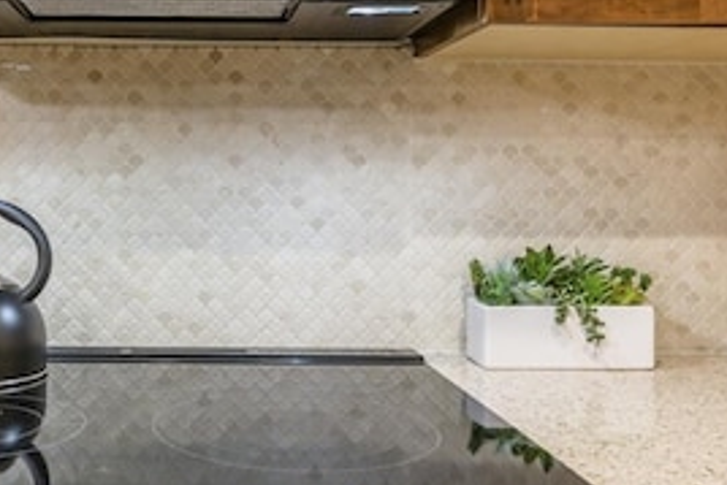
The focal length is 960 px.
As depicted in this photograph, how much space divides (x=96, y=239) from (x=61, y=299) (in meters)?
0.11

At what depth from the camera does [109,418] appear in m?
1.10

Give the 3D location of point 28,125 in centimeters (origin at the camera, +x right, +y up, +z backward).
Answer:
(-52, 18, -143)

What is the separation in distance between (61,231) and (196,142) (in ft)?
0.84

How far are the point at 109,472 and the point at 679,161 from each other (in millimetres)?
1084

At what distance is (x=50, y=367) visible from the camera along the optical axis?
4.40 ft

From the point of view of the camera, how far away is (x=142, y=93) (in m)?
1.46

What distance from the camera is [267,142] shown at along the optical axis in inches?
59.2

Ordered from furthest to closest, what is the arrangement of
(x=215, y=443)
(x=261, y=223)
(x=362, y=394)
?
(x=261, y=223)
(x=362, y=394)
(x=215, y=443)

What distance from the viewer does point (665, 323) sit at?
1.63 m

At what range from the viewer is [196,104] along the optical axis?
148 cm

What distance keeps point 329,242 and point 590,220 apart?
16.3 inches

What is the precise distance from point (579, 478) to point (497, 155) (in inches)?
27.9

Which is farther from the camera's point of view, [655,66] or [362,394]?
[655,66]

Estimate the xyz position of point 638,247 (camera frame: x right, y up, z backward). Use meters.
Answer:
(0.42, 0.00, -1.62)

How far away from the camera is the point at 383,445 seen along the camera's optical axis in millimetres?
1040

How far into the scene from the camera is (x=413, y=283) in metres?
1.56

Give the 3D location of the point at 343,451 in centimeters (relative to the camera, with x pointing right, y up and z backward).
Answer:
(-3, -21, -101)

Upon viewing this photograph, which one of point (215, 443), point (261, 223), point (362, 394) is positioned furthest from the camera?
point (261, 223)

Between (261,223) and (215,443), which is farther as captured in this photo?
(261,223)

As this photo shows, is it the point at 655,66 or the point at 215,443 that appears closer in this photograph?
the point at 215,443

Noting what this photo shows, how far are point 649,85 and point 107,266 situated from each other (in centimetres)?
90

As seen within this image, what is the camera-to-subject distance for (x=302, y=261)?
152cm
